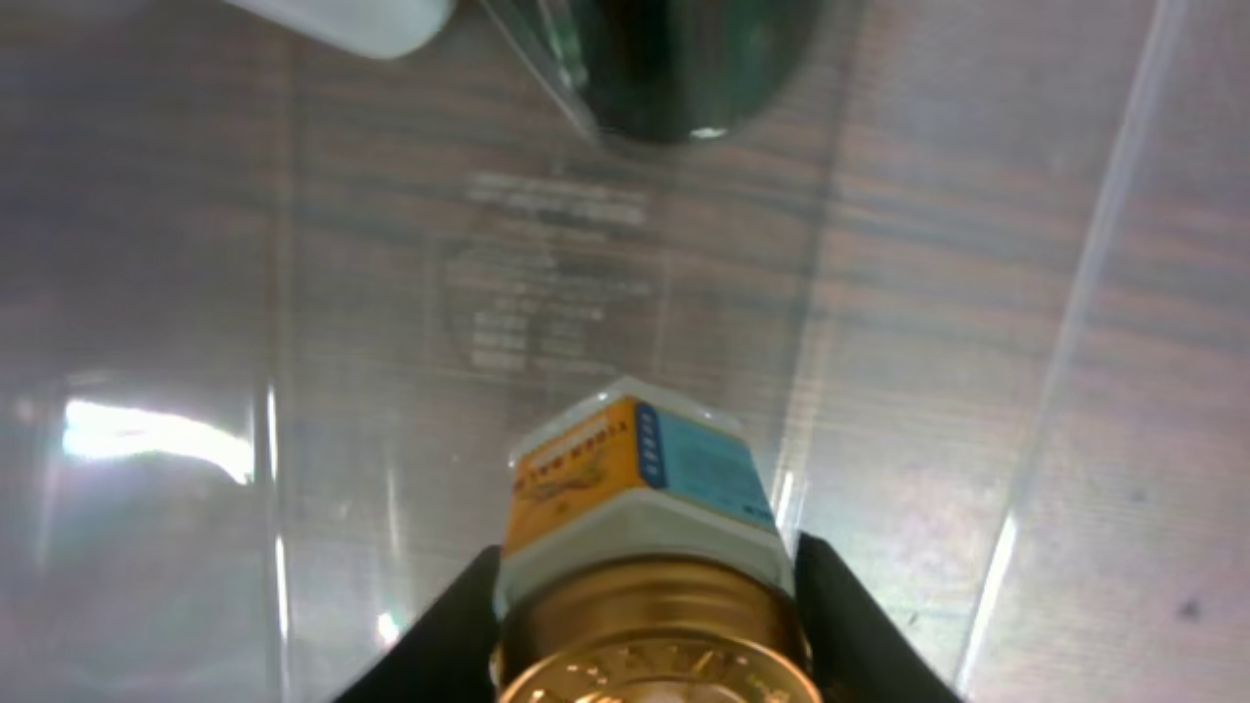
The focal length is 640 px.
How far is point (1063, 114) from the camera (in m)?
0.124
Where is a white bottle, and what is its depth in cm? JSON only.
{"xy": [375, 28], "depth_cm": 12.0}
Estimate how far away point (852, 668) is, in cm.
6.8
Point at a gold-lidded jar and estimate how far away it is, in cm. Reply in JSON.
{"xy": [653, 631], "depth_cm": 6.9}
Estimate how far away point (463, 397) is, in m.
0.139
